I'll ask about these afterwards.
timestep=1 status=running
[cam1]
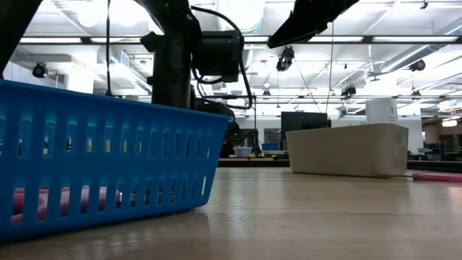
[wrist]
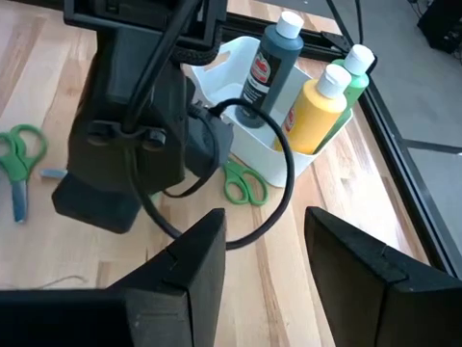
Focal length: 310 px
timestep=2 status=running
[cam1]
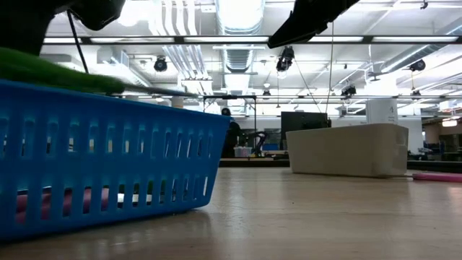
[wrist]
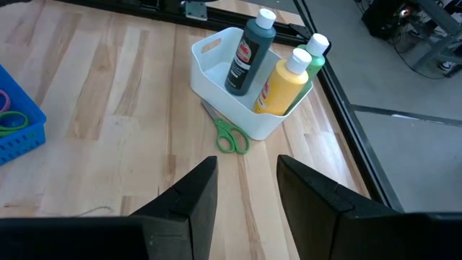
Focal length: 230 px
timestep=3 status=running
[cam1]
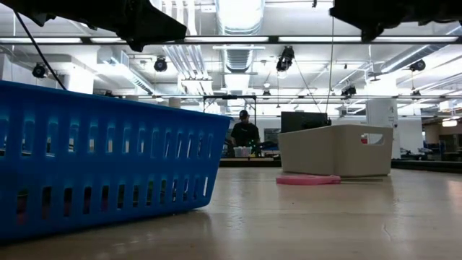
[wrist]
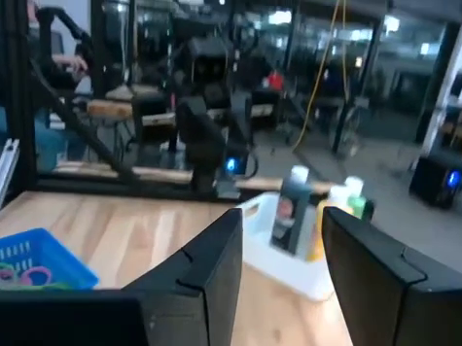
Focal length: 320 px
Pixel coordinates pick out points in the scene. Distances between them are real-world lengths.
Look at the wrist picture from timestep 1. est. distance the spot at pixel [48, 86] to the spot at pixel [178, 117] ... 33.6 cm
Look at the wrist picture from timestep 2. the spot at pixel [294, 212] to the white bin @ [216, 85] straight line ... 31.3 cm
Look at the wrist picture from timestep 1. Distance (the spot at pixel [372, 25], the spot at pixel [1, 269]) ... 344.7 cm
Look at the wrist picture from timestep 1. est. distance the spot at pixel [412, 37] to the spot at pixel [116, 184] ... 371.5 cm
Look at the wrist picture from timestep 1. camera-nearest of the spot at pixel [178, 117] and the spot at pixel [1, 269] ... the spot at pixel [178, 117]
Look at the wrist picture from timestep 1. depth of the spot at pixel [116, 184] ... 18.4 cm
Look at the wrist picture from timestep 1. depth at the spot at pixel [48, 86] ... 41.4 cm
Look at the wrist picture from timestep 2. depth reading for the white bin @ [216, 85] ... 38.4 cm
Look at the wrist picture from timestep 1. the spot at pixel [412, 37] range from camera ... 306.8 cm
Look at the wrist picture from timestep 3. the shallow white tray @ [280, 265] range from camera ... 47.6 cm
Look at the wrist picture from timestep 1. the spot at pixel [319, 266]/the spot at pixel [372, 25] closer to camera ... the spot at pixel [319, 266]
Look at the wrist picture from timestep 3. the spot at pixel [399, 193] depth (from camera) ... 362.5 cm
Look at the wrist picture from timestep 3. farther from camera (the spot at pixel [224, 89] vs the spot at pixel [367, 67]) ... the spot at pixel [367, 67]
